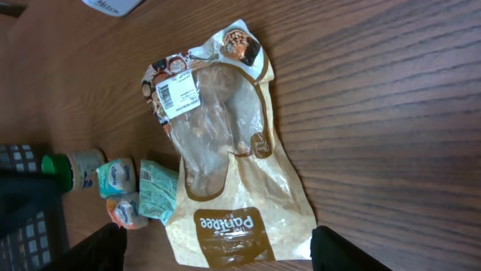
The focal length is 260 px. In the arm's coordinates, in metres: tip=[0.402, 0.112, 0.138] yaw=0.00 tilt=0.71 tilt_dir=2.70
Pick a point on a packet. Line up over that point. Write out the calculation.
Packet: at (242, 221)
Going straight down, the gripper lands at: (336, 166)
Gap right in the image ≈ -0.066 m
Gap up in the image ≈ -0.052 m
Image right, in the arm's axes = (cos(yaw), sin(yaw)) = (cos(0.00), sin(0.00)) = (1.000, 0.000)
Image up, in the arm's axes = (-sin(yaw), cos(yaw)) = (0.000, 1.000)
Move = gap right × image right + gap up × image up = -0.066 × (1.000, 0.000) + (-0.052) × (0.000, 1.000) = (-0.066, -0.052) m
New position = tip + move = (0.402, 0.112) + (-0.066, -0.052) = (0.336, 0.060) m
Distance to move = √((-0.066)² + (-0.052)²) = 0.084 m
Lined up already (within 0.02 m)? 0.084 ≥ 0.02, so no
